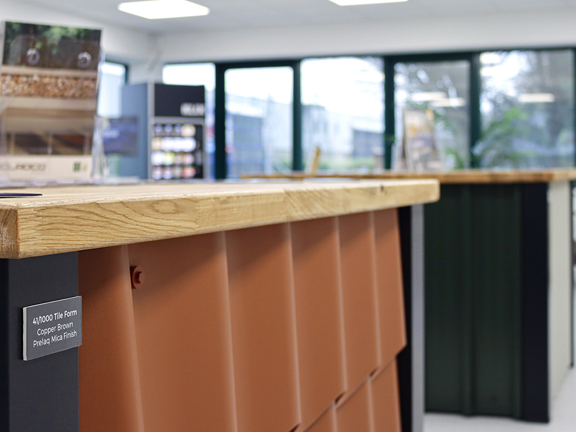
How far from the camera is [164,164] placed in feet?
27.8

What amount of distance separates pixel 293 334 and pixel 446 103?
7.94 metres

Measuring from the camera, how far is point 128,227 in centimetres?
62

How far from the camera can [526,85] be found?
8.32 meters

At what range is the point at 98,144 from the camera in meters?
2.33

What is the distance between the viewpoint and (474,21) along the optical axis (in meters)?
8.01

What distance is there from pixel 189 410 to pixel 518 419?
7.48 ft

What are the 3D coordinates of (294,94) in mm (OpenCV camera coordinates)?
(80, -1553, 9031)

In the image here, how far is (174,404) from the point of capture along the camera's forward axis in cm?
80

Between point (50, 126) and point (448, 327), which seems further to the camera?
point (448, 327)

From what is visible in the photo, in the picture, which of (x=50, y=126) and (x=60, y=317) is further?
(x=50, y=126)

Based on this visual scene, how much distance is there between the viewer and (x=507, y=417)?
9.19 feet

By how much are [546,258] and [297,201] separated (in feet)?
6.52

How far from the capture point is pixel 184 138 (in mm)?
8477

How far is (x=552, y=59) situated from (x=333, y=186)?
7.86m

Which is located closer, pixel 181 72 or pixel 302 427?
pixel 302 427

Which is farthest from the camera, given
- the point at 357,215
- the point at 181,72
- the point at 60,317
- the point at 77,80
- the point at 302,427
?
the point at 181,72

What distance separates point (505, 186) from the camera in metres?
2.76

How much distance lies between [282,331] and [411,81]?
316 inches

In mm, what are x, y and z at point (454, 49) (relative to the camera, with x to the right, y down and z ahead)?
(1943, -1943, 8229)

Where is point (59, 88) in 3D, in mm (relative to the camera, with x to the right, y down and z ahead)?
(-691, -387, 2143)

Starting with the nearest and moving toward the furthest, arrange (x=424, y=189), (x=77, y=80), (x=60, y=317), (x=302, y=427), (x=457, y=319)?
(x=60, y=317), (x=302, y=427), (x=424, y=189), (x=77, y=80), (x=457, y=319)

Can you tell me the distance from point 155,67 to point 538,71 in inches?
190
